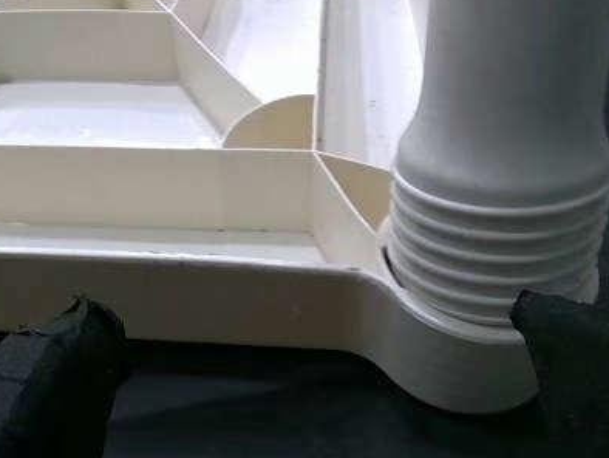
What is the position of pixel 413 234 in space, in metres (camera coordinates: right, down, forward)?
(0.023, 0.001, 0.135)

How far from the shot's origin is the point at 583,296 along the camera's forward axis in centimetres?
12.6

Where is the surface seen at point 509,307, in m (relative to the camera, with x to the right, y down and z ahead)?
(0.042, 0.016, 0.132)

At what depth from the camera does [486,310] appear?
13.2cm

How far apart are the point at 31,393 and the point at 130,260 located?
72 mm

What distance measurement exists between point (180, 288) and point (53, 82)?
174mm

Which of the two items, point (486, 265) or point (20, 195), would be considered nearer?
point (486, 265)

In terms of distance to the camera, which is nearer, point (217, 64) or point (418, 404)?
point (418, 404)

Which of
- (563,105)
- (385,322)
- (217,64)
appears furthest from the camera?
(217,64)

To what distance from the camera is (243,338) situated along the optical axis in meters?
0.164

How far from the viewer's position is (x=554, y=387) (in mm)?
112

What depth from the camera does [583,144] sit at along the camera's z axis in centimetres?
11.8

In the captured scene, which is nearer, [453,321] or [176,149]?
[453,321]

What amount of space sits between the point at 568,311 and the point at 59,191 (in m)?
0.144

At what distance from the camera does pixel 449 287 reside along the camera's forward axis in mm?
134

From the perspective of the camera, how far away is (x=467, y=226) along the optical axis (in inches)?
4.85

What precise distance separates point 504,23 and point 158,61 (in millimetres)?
192

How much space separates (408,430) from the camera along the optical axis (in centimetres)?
14.6

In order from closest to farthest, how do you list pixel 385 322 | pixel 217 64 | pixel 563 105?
pixel 563 105
pixel 385 322
pixel 217 64

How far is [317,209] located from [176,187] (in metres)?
0.041

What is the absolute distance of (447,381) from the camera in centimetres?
14.4

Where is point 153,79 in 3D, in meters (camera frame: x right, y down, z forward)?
(-0.065, -0.064, 0.275)

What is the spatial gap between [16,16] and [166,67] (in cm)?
6.4
